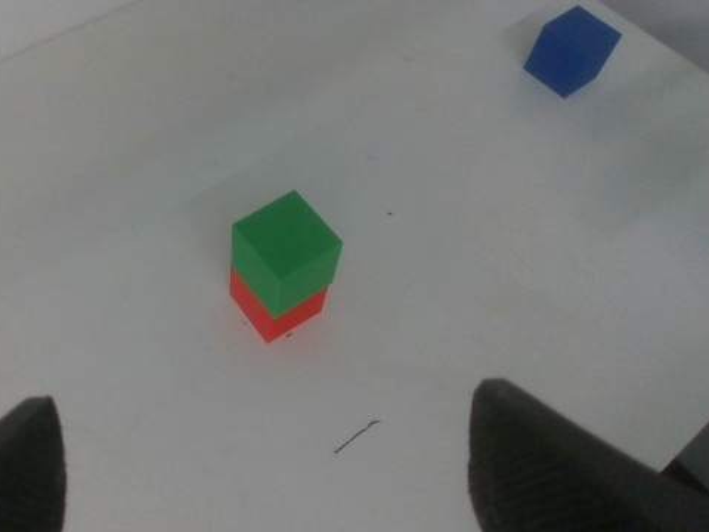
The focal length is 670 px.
The lateral correction needed for the green cube is to the right.
The lateral move that lines the hand up with the short dark scratch at column 375, row 421 is 8.1 centimetres to the right.
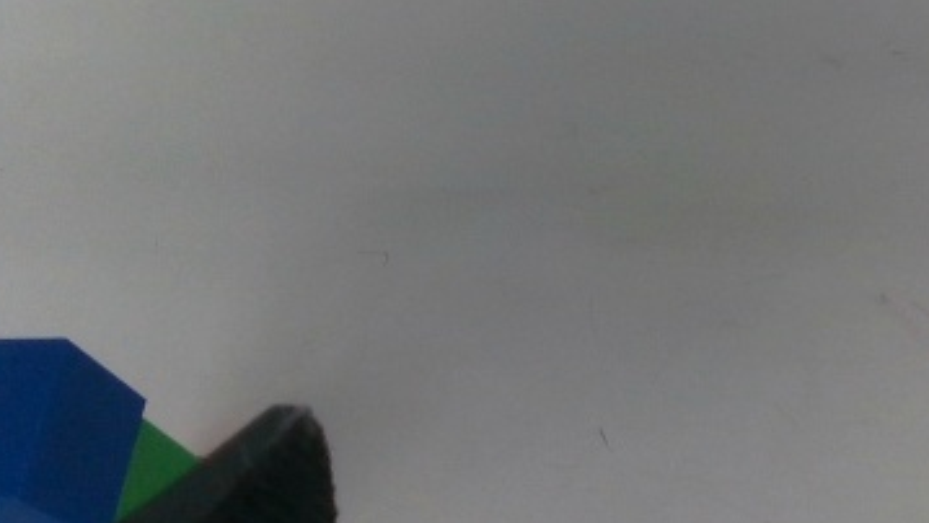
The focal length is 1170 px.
The lateral correction needed for the deep-blue cube is to the left.
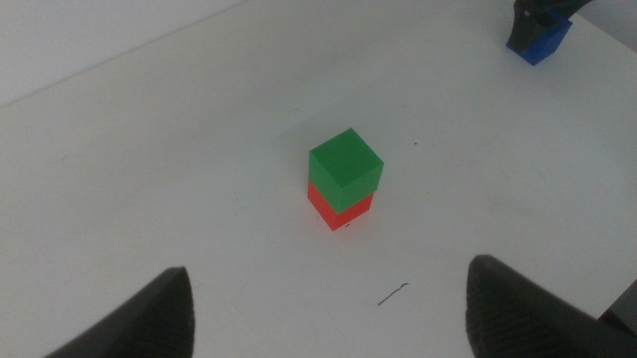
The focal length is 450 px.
The lateral correction needed for the green cube is to the right.
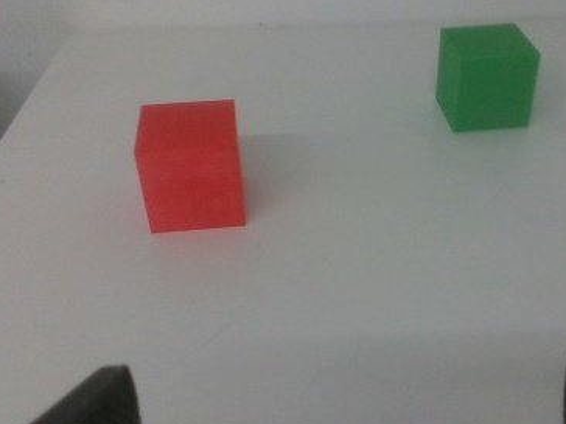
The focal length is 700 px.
The lateral correction needed for the green cube is to the right.
